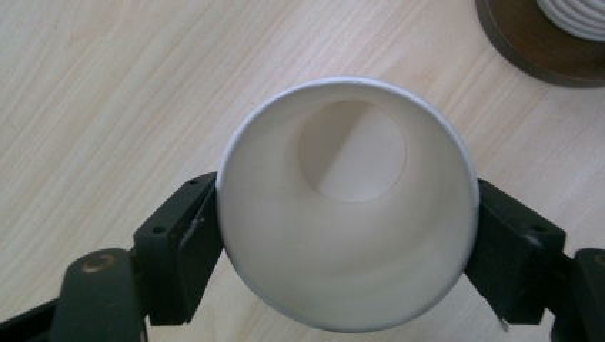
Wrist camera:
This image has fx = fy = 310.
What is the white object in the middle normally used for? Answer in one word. Drinking
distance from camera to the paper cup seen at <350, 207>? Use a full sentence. The estimated depth of the paper cup seen at <350, 207> from the camera is 127 millimetres.
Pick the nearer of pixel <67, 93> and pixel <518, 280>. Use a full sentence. Looking at pixel <67, 93> and pixel <518, 280>, what sits nearer the lens is pixel <518, 280>.
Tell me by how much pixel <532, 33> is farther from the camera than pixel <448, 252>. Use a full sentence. Pixel <532, 33> sits deeper in the scene than pixel <448, 252>, by 66 millimetres.
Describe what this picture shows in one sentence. An empty white cup, seen from above, sits between two black gripper fingers over a light wood-grain surface, with part of a round dark brown object in the top right corner.
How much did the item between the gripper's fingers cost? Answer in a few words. The photo can't show that.
